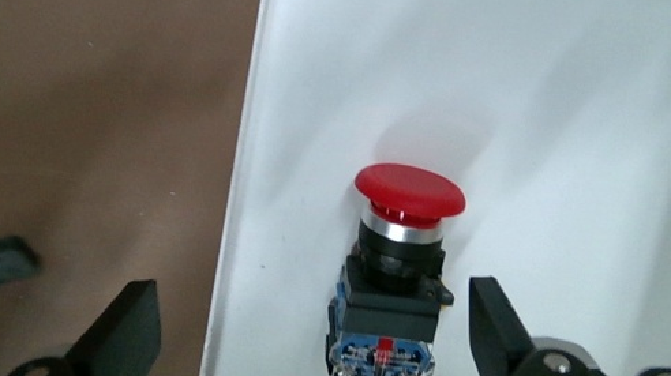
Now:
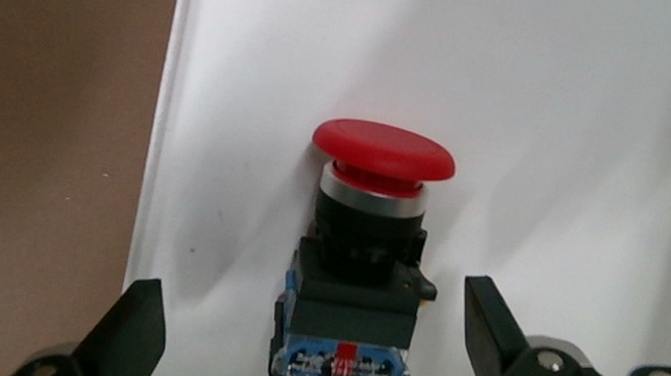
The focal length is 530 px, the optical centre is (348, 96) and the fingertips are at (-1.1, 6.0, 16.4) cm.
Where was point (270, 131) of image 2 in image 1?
[322, 173]
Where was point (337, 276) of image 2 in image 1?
[377, 287]
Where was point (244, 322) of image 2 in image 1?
[305, 321]
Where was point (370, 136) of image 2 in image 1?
[399, 182]
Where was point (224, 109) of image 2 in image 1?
[288, 161]
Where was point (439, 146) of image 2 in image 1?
[454, 185]
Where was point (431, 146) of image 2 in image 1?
[447, 186]
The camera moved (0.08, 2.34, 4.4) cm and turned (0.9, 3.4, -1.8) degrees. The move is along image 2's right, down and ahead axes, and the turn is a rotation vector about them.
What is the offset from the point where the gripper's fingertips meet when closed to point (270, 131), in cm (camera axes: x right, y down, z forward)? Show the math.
In image 1: (322, 173)
Lens distortion: small
Without the rotation = (322, 173) rotated by (-0.9, -3.4, 1.8) degrees = (288, 181)
Parallax in y = 181 - 131 = 50 px
Pixels from centre = 181 - 96 = 85 px
Depth = (focal length * move down - pixels from centre * move ahead) / parallax = (530 * 2.34 - 85 * 4.4) / 50 = (1240.2 - 374) / 50 = 866.2 / 50 = 17.3 cm
Right of the camera = (x - centre x) * depth / focal length = (270 - 348) * 17.3 / 530 = -2.5 cm
Down from the camera = (y - centre y) * depth / focal length = (131 - 96) * 17.3 / 530 = 1.1 cm
From the fingertips = (right, down, depth) - fingertips = (-2.5, 1.1, 17.3) - (-1.1, 6.0, 16.4) = (-1.4, -4.9, 0.9) cm
Between the fingers? no
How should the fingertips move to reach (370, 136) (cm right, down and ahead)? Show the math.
In image 1: (399, 182)
Lens distortion: small
Without the rotation = (399, 182) rotated by (-0.9, -3.4, 1.8) degrees = (365, 191)
Parallax in y = 191 - 136 = 55 px
Pixels from centre = 191 - 96 = 95 px
Depth = (focal length * move down - pixels from centre * move ahead) / parallax = (530 * 2.34 - 95 * 4.4) / 55 = (1240.2 - 418) / 55 = 822.2 / 55 = 14.9 cm
Right of the camera = (x - centre x) * depth / focal length = (370 - 348) * 14.9 / 530 = 0.6 cm
Down from the camera = (y - centre y) * depth / focal length = (136 - 96) * 14.9 / 530 = 1.1 cm
From the fingertips = (right, down, depth) - fingertips = (0.6, 1.1, 14.9) - (-1.1, 6.0, 16.4) = (1.7, -4.9, -1.5) cm
Between the fingers? no
